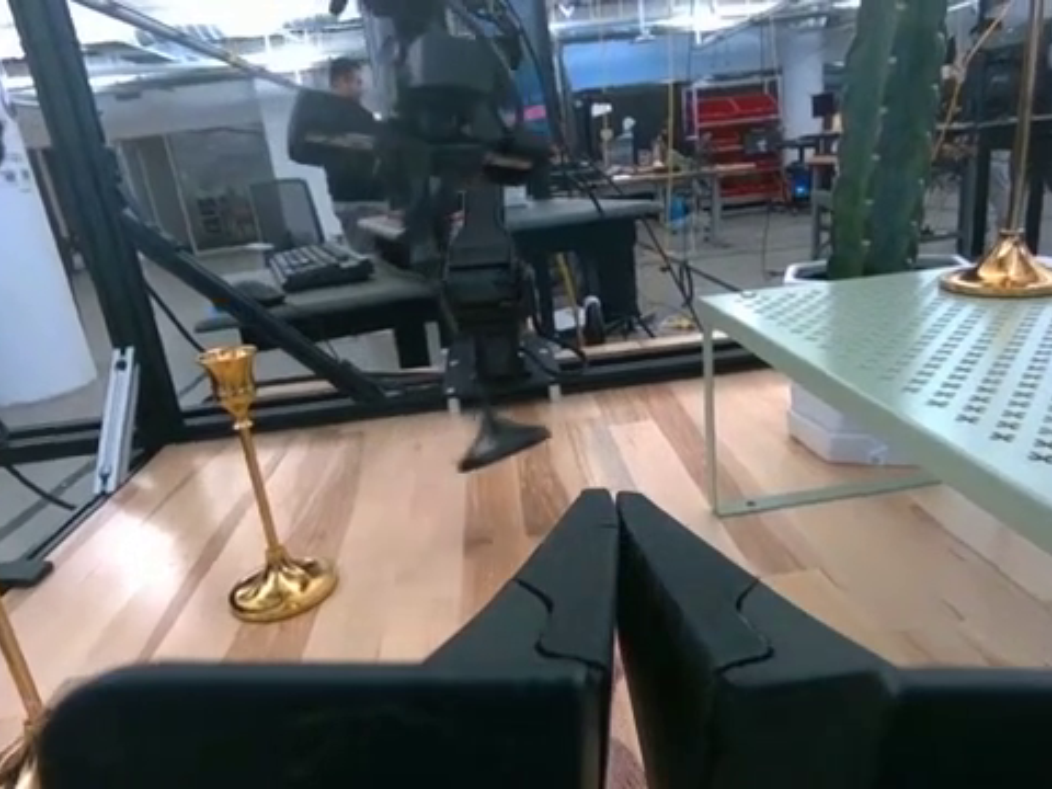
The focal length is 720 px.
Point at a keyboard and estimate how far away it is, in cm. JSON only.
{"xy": [314, 266], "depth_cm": 123.2}
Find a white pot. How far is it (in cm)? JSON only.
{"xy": [825, 430], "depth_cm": 54.9}
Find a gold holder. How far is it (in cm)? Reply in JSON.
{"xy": [286, 590], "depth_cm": 44.0}
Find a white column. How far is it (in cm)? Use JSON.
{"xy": [7, 325], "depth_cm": 342.1}
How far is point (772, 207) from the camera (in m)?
4.654
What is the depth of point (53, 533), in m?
0.558
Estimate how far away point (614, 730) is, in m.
0.319
